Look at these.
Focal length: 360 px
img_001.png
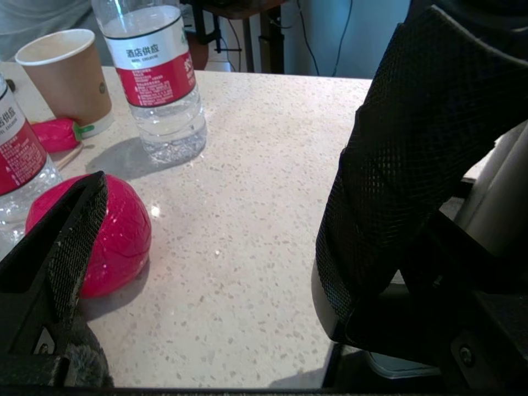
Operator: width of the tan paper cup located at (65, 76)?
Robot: Maybe 67 mm.
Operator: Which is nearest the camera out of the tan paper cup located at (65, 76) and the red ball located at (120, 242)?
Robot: Looks like the red ball.
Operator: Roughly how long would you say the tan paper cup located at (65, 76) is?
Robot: About 101 mm, I think.
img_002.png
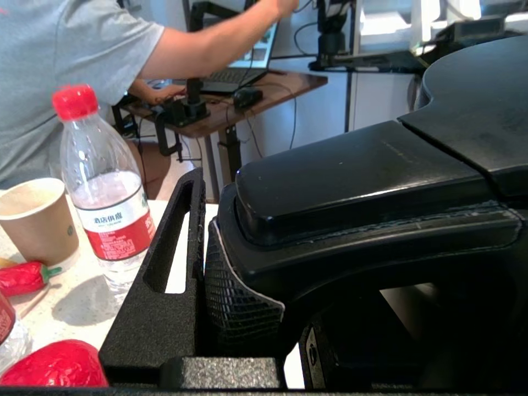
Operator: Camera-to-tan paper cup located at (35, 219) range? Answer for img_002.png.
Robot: 371 mm from the camera.
